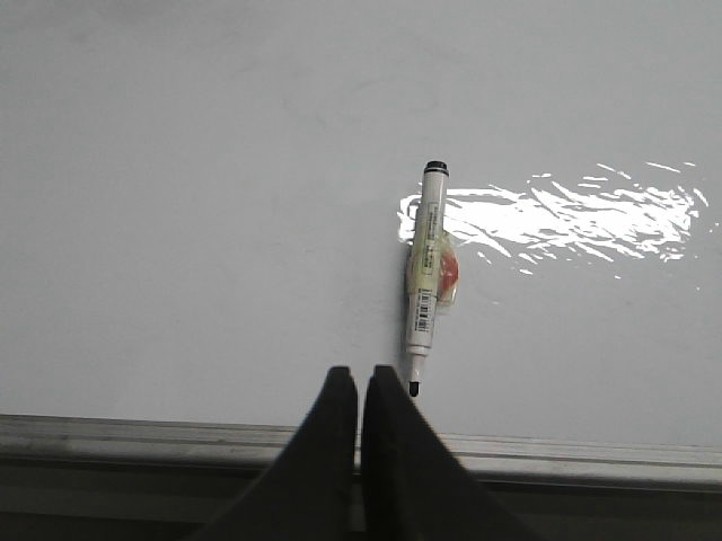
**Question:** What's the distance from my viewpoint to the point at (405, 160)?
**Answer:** 37.5 cm

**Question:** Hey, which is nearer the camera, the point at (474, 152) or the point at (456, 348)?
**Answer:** the point at (456, 348)

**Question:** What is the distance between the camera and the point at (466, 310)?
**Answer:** 33.2 cm

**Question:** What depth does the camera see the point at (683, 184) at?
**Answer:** 37.4 cm

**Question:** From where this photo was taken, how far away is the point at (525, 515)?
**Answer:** 29.2 cm

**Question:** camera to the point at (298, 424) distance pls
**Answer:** 30.2 cm

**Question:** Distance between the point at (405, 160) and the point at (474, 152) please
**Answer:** 4.8 cm

